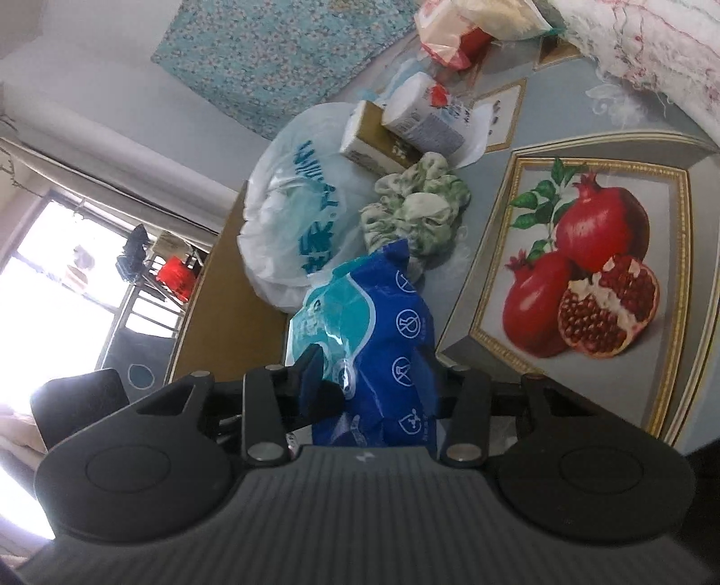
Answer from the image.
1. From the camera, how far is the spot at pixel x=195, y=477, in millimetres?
45 mm
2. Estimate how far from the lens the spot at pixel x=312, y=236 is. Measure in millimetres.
270 mm
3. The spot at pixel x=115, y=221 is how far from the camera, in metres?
2.480 m
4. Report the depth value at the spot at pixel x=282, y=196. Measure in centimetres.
29.7 cm
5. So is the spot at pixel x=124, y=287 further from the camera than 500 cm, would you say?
nope
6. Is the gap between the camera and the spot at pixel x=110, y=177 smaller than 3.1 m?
yep
